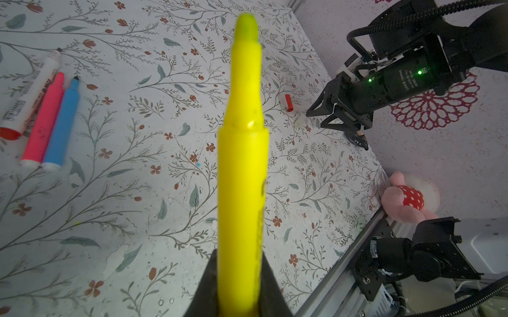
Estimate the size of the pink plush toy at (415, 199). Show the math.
Real span ≈ 14.7 cm
Edges: (383, 193), (439, 205)
Span in the image = √((439 − 383)² + (205 − 193)²) = 57 px
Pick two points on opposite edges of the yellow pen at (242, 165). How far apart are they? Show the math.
Real span ≈ 1.5 cm
Edges: (218, 164), (267, 166)
Span in the image = √((267 − 218)² + (166 − 164)²) = 49 px
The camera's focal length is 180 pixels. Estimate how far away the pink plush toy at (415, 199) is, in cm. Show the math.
Distance from the camera = focal length × real span ÷ span in the image = 180 × 14.7 ÷ 57 = 46.4 cm
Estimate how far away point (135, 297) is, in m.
0.195
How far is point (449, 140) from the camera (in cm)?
48.3
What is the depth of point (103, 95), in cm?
25.4
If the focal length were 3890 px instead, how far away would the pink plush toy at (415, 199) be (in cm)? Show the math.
Distance from the camera = focal length × real span ÷ span in the image = 3890 × 14.7 ÷ 57 = 1003.2 cm
